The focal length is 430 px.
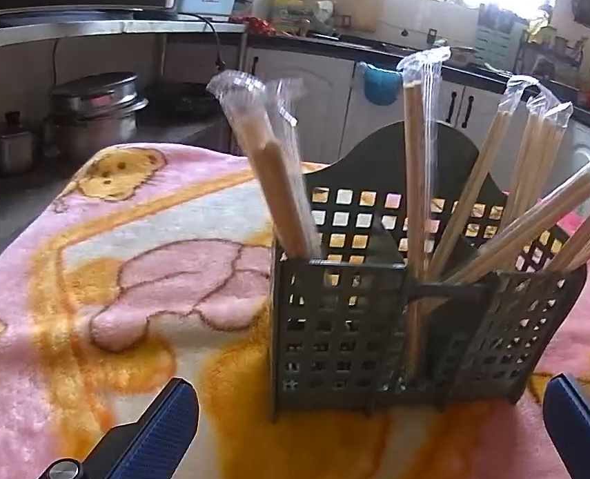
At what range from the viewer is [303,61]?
4.879 feet

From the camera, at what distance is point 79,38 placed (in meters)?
1.099

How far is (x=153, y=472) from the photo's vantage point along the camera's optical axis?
3.32 inches

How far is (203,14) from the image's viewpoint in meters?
1.255

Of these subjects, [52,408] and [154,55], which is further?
[154,55]

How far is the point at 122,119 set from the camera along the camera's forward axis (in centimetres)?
91.7

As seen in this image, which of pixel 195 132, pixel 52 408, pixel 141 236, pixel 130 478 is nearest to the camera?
pixel 130 478

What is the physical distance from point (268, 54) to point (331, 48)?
0.783 ft

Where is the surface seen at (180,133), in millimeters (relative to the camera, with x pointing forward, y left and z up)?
(1260, 359, 326)

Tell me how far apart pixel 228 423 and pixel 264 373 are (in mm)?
47

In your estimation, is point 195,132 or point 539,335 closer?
point 539,335

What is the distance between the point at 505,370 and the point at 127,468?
0.777ft

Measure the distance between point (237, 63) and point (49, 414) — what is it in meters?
1.505

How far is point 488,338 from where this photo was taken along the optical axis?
220 mm

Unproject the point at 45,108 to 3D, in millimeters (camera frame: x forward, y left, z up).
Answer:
(1017, 716, 375)

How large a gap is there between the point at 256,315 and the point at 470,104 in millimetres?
1383

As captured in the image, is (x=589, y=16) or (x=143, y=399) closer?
(x=143, y=399)

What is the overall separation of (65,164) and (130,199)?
59.4 centimetres

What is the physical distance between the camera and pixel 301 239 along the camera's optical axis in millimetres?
174

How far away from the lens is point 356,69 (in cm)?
145.0

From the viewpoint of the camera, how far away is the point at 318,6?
165.6 cm

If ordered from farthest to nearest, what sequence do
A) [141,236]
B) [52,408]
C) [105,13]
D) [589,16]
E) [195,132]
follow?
[589,16], [195,132], [105,13], [141,236], [52,408]

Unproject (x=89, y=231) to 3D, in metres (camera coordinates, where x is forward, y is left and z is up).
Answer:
(0.403, 0.213, 0.011)
